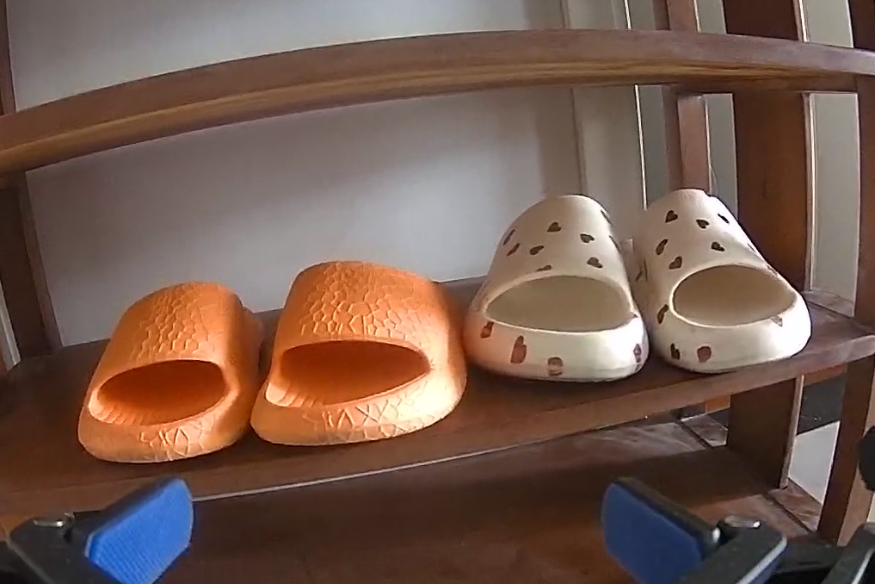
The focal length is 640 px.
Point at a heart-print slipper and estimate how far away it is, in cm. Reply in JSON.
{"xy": [552, 313], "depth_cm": 35.4}
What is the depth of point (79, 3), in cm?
46.6
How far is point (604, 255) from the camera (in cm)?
36.0
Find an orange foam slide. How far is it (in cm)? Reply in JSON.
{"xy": [366, 344], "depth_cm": 33.5}
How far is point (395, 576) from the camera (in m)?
0.473
